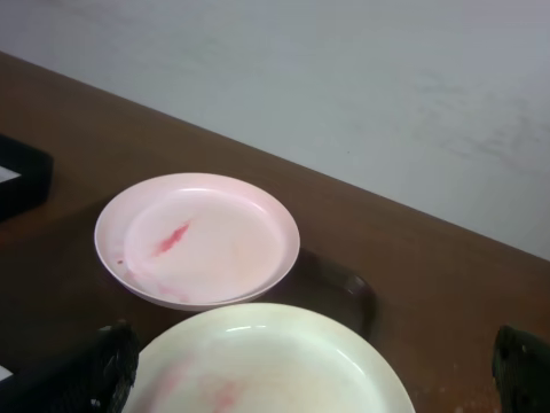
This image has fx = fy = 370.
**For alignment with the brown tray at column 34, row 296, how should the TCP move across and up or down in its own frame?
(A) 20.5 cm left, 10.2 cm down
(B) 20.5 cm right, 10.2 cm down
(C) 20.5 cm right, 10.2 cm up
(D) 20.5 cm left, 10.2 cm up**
(A)

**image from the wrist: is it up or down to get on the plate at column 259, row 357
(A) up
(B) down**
(B)

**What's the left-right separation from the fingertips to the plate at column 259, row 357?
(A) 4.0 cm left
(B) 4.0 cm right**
(A)

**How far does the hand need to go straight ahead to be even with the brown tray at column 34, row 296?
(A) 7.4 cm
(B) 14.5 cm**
(B)

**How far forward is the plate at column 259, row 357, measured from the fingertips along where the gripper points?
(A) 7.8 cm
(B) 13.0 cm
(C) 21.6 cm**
(B)

